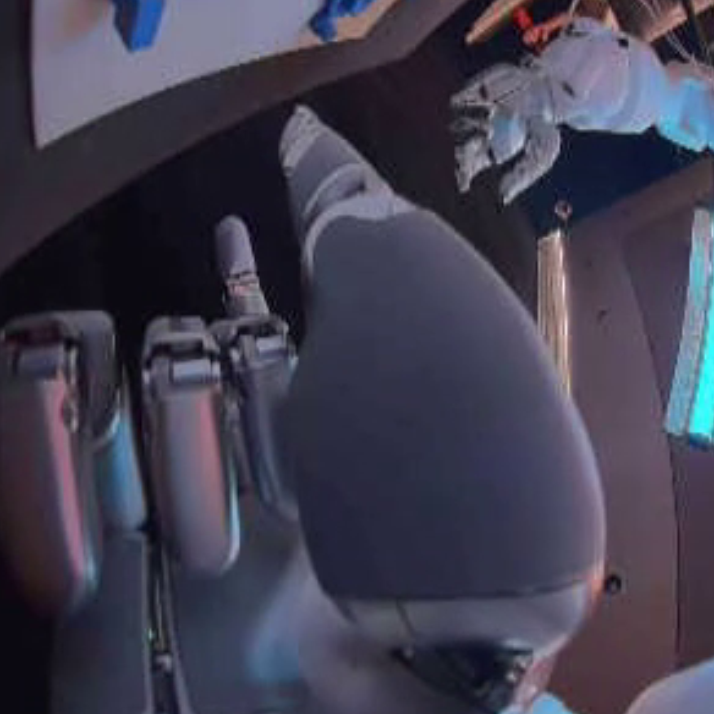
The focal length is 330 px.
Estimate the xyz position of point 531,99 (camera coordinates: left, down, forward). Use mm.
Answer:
(-203, -221, 295)

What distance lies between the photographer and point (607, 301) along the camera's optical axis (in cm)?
162.5

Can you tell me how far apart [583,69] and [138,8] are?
0.386 m

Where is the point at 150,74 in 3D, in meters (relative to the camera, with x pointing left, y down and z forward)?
(0.119, -0.127, 0.137)

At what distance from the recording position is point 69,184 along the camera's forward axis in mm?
162

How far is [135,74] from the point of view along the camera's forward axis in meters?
0.127

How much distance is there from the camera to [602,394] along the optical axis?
4.691ft

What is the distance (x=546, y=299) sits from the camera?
2021 millimetres

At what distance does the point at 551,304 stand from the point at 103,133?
2.323 m

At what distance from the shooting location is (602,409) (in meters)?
1.398

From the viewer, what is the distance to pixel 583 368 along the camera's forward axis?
1.593 metres

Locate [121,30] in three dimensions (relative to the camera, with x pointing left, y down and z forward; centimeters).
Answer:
(8.8, -9.4, 7.7)

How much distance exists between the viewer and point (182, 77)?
165 millimetres

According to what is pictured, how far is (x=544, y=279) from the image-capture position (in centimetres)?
212.1

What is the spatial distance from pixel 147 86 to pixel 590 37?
1.383ft
